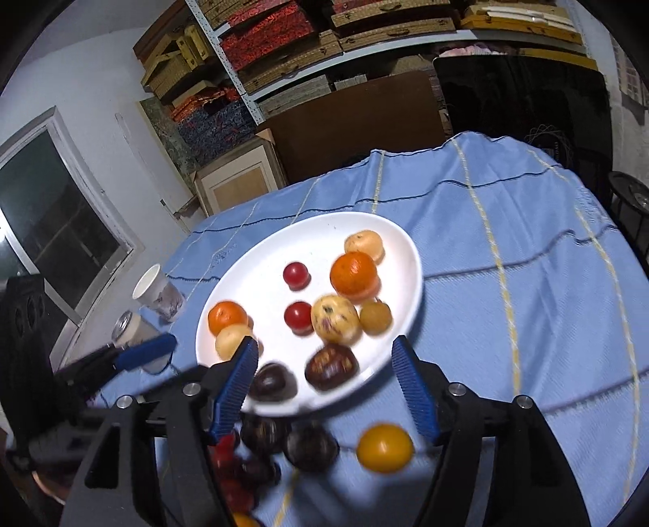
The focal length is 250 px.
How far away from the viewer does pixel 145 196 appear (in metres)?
1.138

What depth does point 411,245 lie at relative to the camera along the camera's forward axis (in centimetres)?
22.4

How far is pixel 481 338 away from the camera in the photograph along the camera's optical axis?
0.170 metres

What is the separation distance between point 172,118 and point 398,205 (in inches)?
67.68

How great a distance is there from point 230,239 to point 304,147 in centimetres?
86.5

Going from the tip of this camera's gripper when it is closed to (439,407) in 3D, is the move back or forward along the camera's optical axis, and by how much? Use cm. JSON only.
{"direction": "back", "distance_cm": 6.2}

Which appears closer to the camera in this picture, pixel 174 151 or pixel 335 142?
pixel 335 142

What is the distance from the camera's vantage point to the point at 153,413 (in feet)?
0.205

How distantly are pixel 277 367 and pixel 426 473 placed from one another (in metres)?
0.142

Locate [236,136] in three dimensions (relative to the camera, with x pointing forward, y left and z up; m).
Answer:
(1.252, 0.535, 0.833)

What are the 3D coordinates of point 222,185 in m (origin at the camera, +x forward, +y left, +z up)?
(1.338, 0.624, 0.542)

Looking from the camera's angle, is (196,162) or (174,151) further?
(196,162)

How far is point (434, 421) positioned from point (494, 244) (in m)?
0.233

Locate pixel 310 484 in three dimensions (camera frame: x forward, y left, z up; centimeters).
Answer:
(14.1, 1.2, -15.9)

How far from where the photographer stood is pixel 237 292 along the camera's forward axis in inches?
12.54

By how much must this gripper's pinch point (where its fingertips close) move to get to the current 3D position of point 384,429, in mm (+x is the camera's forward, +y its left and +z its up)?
(2, -35, -58)

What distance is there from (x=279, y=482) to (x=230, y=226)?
1.744 feet

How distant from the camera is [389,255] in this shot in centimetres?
25.4

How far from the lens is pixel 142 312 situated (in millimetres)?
449

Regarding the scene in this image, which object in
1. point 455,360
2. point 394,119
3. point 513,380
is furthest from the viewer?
point 394,119

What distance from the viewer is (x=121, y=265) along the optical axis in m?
1.053

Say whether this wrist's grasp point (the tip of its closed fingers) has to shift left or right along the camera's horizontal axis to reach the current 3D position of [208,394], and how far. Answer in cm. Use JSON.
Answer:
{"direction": "left", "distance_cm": 4.1}

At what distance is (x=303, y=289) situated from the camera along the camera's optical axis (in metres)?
0.287

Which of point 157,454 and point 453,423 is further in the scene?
point 157,454

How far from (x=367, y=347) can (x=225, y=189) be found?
4.696 ft

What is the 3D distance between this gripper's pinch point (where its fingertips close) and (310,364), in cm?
6.5

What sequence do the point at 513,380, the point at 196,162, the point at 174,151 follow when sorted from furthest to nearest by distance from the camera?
1. the point at 196,162
2. the point at 174,151
3. the point at 513,380
